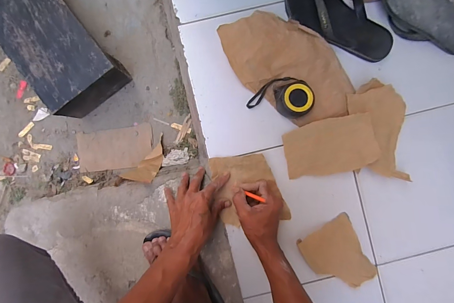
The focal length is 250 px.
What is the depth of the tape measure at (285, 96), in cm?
52.8
